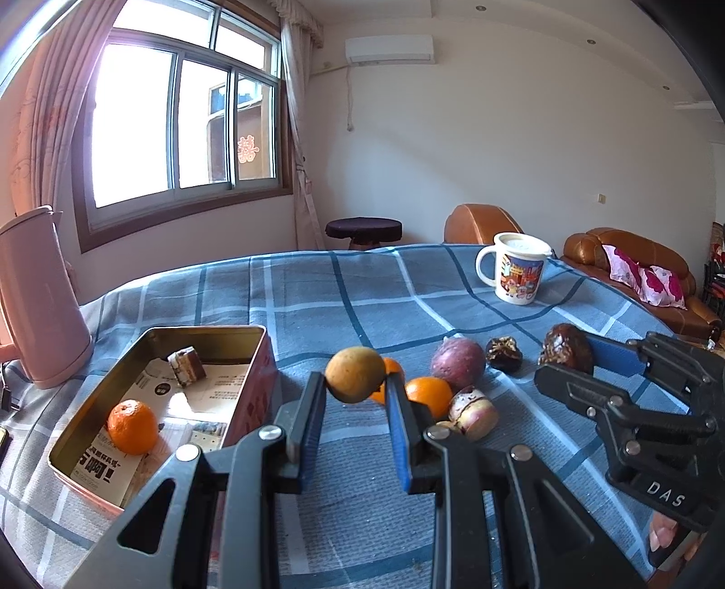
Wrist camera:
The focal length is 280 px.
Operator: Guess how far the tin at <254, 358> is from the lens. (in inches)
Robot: Its depth is about 8.0in.
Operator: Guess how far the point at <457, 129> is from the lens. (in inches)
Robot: Its depth is about 76.2in.
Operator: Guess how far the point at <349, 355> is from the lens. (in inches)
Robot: Its depth is about 4.5in.
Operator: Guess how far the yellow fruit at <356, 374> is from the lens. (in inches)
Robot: Its depth is about 4.4in.
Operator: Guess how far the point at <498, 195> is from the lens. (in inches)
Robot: Its depth is about 82.7in.
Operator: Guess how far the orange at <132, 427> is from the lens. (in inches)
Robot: Its depth is about 5.6in.
